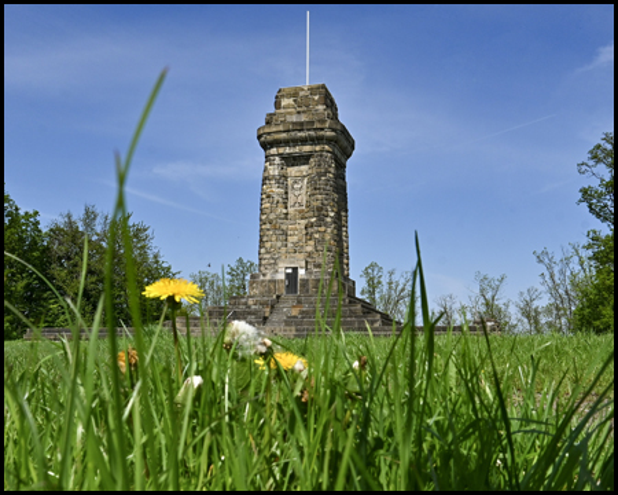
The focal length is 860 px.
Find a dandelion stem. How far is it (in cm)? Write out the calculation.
Location: (176, 344)
Edges: (172, 303), (179, 385)
Size in pixels = sqrt((179 - 172)^2 + (385 - 303)^2) = 82 px
Actual size: about 5.8 cm
Distance from the camera = focal length * actual size / size in pixels = 860 * 5.8 / 82 = 60.8 cm
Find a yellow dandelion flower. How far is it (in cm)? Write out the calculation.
Location: (173, 290)
Edges: (146, 288), (202, 292)
Size in pixels = sqrt((202 - 146)^2 + (292 - 288)^2) = 56 px
Actual size: about 3.9 cm
Distance from the camera = focal length * actual size / size in pixels = 860 * 3.9 / 56 = 59.9 cm
